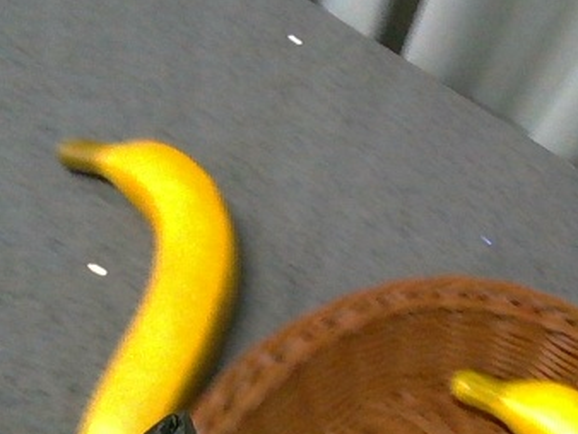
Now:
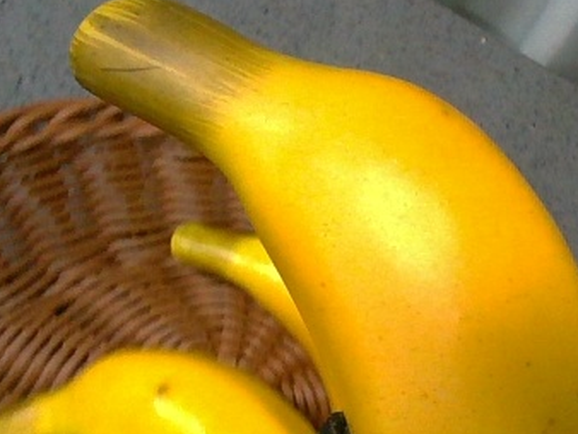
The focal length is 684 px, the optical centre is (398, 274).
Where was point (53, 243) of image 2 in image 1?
[362, 382]
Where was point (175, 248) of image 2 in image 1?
[457, 391]
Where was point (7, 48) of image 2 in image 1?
[292, 215]
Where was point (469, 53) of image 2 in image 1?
out of view
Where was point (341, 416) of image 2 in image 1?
on the gripper
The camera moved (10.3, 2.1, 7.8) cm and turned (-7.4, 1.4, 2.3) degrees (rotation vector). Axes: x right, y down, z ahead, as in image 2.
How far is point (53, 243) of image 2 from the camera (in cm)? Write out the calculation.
In image 1: (362, 382)
Lens distortion: small
Without the rotation = (362, 382) rotated by (7.4, -1.4, -2.3) degrees = (348, 295)
Parallax in x = 348 - 53 = 295 px
Pixels from centre = 348 - 398 = -50 px
Depth = (focal length × move right - pixels from centre × move ahead) / parallax = (684 × 10.3 - (-50) × 7.8) / 295 = (7045.2 - (-390)) / 295 = 7435.2 / 295 = 25.2 cm
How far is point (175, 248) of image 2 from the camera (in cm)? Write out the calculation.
In image 1: (457, 391)
Lens distortion: small
Without the rotation = (457, 391) rotated by (7.4, -1.4, -2.3) degrees = (442, 299)
Parallax in x = 442 - 175 = 267 px
Pixels from centre = 442 - 398 = 44 px
Depth = (focal length × move right - pixels from centre × move ahead) / parallax = (684 × 10.3 - 44 × 7.8) / 267 = (7045.2 - 343.2) / 267 = 6702 / 267 = 25.1 cm
